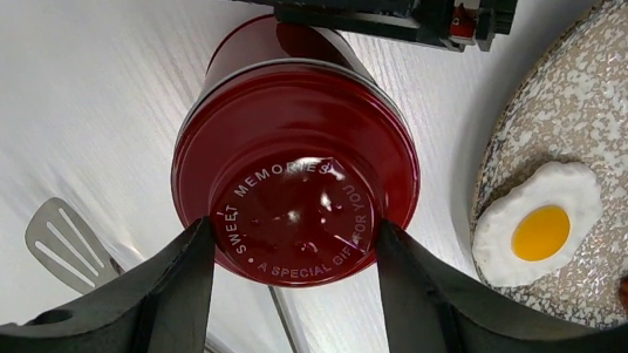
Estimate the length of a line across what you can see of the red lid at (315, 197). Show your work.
True size: about 7.4 cm
Opposite edges: (219, 88), (372, 262)
Size in the image = sqrt((372 - 219)^2 + (262 - 88)^2) = 232 px
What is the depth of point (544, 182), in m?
0.265
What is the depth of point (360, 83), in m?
0.137
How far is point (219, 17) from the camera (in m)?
0.225
